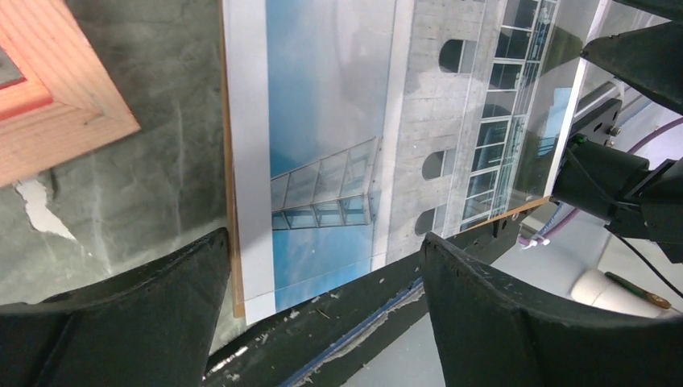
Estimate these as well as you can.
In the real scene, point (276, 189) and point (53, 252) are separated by 86 millimeters, point to point.
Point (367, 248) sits 203 millimeters from the camera.
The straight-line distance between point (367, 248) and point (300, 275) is 44 millimeters.
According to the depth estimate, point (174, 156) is 136 millimeters from the camera.
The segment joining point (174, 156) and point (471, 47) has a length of 161 millimeters.
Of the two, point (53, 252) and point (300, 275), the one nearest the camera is point (53, 252).
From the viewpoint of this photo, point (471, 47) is 190 millimeters away.
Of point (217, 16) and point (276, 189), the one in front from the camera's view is point (217, 16).
